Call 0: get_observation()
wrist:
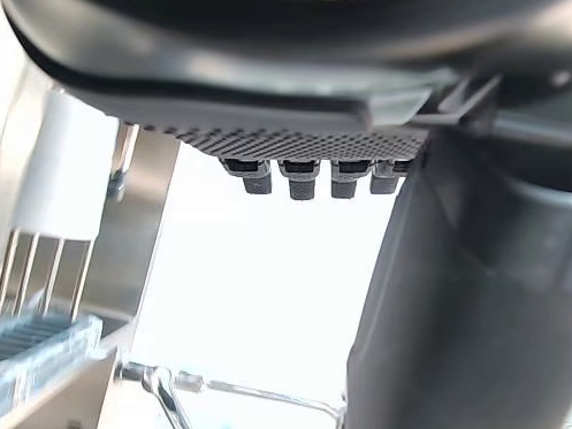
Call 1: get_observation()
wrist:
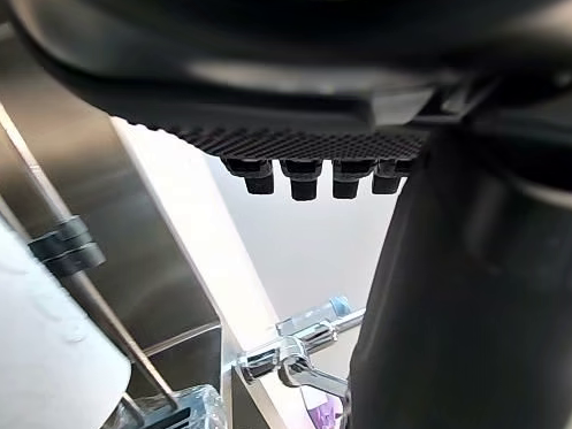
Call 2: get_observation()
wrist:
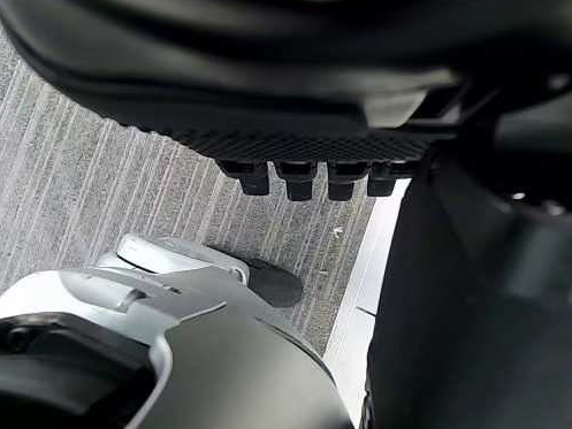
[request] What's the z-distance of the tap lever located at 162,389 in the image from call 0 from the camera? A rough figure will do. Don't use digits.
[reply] forty-six centimetres
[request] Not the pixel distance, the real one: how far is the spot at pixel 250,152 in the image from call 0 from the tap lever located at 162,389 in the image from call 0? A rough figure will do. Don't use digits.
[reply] forty-eight centimetres
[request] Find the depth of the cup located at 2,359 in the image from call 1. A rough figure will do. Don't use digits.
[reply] thirteen centimetres
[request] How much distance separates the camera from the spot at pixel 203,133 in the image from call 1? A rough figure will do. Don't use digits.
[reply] seven centimetres
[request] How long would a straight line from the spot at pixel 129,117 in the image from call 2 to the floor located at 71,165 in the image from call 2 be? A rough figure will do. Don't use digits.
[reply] sixty-two centimetres
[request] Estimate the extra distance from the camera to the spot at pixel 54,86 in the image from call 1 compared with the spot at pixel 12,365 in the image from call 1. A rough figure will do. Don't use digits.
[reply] twenty centimetres
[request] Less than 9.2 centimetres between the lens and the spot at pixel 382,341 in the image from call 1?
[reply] yes
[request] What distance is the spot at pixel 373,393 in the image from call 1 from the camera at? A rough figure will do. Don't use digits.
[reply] six centimetres
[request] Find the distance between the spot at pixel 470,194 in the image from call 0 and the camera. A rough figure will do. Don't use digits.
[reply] four centimetres
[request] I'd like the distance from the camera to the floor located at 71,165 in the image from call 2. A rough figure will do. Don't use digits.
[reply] fifty-nine centimetres
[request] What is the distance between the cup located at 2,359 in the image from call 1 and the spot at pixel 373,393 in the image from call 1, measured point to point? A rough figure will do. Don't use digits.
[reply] fifteen centimetres
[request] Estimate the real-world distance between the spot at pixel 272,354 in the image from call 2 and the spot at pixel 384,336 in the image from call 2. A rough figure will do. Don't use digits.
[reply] three centimetres
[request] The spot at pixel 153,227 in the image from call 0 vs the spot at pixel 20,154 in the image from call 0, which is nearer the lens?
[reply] the spot at pixel 20,154 in the image from call 0
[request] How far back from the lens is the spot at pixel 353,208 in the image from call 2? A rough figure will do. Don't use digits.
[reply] sixty-one centimetres
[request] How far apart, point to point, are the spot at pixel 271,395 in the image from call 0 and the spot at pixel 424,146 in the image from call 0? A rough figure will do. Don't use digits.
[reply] fifty-six centimetres
